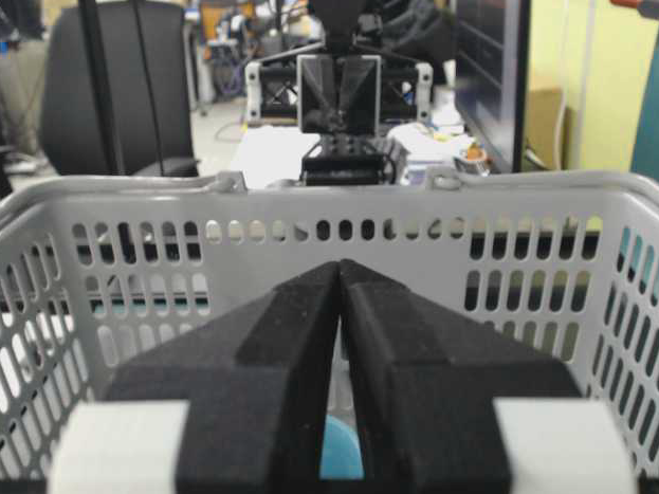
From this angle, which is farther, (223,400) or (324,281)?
(324,281)

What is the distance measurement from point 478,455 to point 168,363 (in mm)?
39

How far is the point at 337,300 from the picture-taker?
14.2cm

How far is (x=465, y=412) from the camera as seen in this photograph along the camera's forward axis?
0.255 ft

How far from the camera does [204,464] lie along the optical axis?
73 millimetres

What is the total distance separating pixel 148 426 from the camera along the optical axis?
0.08 meters

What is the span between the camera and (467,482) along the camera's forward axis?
0.07 meters

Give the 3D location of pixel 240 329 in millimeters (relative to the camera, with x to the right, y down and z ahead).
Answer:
(-13, 12, 101)

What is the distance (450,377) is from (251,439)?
0.080 ft

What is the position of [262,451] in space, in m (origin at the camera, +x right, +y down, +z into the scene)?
(-0.007, 0.023, 0.077)

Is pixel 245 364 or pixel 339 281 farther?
pixel 339 281

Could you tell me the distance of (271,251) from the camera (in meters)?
0.41

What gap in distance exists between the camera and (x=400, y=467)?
7.9 cm

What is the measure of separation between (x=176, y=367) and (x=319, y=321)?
34 mm

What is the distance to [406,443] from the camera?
0.251 feet

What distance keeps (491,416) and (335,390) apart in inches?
15.70

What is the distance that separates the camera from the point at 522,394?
0.08 metres

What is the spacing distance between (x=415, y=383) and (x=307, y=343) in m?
0.02

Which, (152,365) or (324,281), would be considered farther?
(324,281)

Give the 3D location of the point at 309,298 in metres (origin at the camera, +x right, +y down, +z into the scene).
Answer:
(-0.004, 0.009, 0.120)

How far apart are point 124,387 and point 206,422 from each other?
11mm
